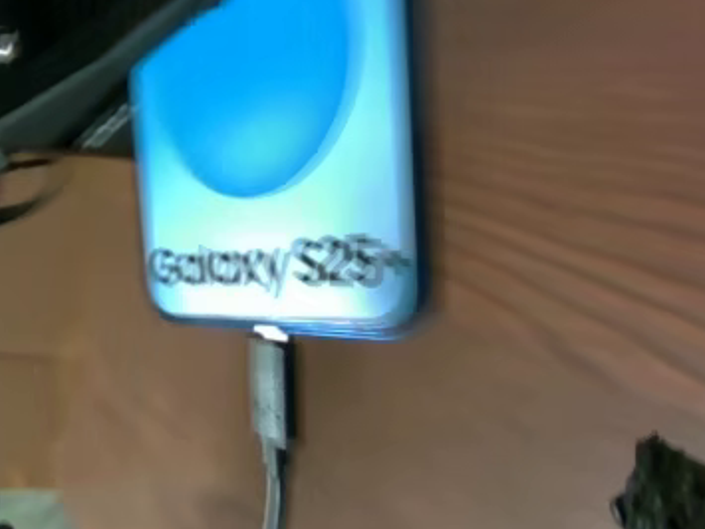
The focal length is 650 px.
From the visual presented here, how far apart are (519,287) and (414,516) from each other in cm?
13.1

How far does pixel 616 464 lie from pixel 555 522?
0.126ft

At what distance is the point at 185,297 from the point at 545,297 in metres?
0.19

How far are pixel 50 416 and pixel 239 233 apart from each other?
94.3cm

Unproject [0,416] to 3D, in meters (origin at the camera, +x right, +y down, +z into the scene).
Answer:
(-0.516, 0.223, 0.885)

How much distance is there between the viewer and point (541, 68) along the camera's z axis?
0.31 m

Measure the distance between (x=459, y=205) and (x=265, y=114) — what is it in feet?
0.74

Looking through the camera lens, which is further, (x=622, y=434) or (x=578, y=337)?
(x=578, y=337)

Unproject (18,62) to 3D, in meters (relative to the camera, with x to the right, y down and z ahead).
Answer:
(-0.077, -0.046, 0.141)

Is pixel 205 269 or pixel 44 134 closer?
pixel 205 269

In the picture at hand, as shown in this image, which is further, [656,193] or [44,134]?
[656,193]

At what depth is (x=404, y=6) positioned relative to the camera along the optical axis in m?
0.11

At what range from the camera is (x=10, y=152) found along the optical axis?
161 mm

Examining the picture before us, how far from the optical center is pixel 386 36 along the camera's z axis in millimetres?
112

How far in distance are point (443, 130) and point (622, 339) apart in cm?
14.6

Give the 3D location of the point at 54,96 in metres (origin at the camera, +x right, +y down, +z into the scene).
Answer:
(-0.069, -0.039, 0.144)

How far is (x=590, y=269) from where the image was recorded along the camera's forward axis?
27.5cm

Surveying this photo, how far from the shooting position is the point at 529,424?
289 millimetres

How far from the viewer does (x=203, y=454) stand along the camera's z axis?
0.53 meters

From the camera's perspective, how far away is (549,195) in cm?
29.6

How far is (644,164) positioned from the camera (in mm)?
264

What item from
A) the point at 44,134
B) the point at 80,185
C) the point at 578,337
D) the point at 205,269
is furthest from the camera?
the point at 80,185

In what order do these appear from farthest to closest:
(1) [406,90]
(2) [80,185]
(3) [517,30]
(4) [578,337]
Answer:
1. (2) [80,185]
2. (3) [517,30]
3. (4) [578,337]
4. (1) [406,90]
